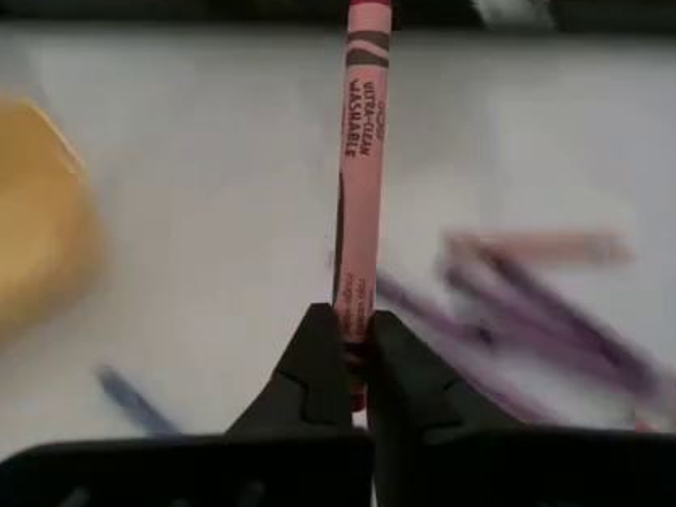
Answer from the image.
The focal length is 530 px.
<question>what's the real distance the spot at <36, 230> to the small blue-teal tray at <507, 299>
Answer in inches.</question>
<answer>I don't see any small blue-teal tray in this image.</answer>
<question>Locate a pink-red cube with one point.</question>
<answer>I don't see any pink-red cube in this image.</answer>
